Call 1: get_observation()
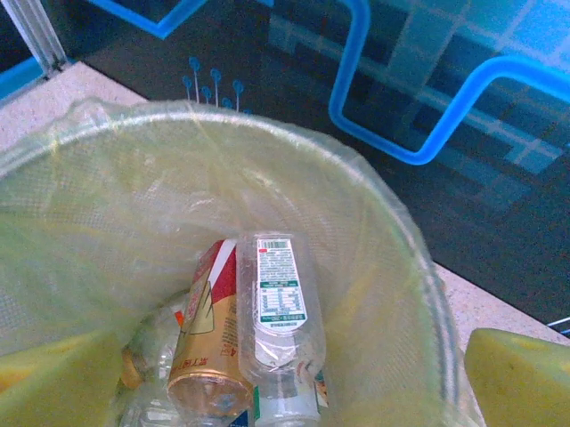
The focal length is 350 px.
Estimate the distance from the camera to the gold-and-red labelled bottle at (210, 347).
25.0 cm
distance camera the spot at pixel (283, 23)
36.0 cm
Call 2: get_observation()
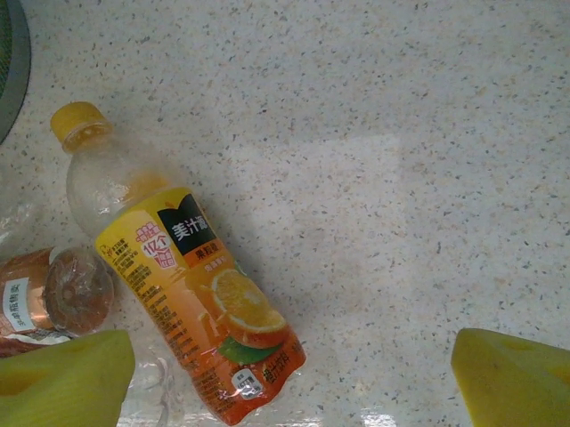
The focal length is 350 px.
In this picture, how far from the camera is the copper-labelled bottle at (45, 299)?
17.9 cm
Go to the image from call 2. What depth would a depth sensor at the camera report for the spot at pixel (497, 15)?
24.1 cm
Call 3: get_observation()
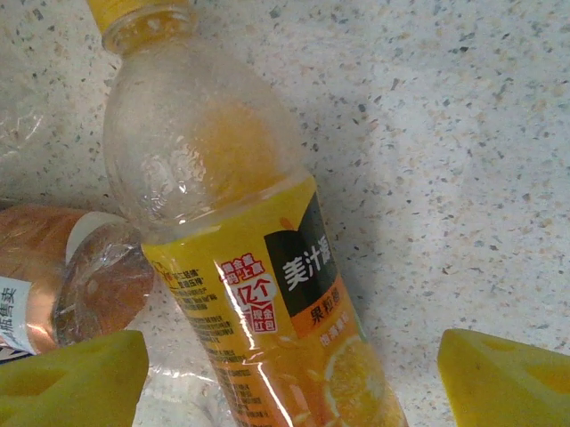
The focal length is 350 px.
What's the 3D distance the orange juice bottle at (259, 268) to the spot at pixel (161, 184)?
3.8 cm
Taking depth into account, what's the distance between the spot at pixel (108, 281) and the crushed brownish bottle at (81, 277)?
1.5 cm
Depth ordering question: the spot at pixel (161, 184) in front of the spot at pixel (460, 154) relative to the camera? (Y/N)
Y
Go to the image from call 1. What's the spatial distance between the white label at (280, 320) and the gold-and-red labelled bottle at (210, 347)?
6.1 cm
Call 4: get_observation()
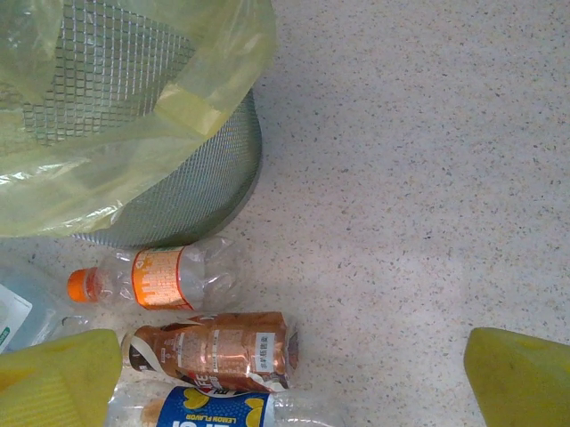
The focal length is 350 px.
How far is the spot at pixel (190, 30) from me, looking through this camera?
13.9 cm
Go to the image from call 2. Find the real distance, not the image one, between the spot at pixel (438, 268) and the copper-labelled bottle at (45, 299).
23.3 cm
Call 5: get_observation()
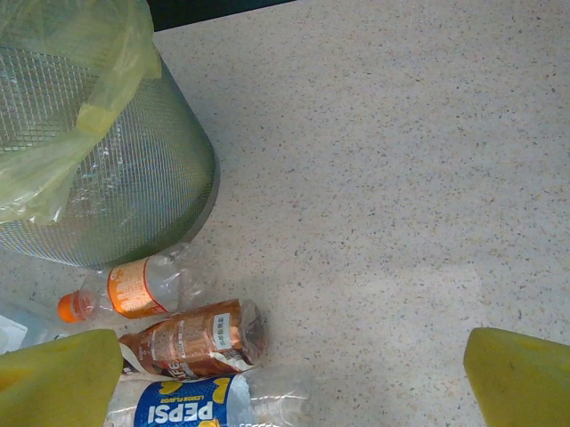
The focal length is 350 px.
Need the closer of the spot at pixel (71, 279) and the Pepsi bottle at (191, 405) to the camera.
The Pepsi bottle at (191, 405)
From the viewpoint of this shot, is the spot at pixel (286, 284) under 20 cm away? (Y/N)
N
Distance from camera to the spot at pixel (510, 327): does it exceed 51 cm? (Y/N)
N
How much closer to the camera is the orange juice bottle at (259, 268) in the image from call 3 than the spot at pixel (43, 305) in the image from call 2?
7.7 cm
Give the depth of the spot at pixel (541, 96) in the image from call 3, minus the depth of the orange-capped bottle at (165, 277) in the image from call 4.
-14.4 cm
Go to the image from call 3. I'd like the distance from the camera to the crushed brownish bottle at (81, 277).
11.8 cm
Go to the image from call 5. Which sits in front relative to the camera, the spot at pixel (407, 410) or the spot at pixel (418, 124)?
The spot at pixel (407, 410)
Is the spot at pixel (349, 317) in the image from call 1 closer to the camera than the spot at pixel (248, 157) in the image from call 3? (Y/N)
N
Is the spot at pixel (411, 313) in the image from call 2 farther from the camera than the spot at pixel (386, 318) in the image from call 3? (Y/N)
Y
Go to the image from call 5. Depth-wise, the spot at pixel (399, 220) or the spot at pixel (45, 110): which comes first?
The spot at pixel (45, 110)
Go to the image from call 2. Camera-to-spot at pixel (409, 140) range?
23.9 cm
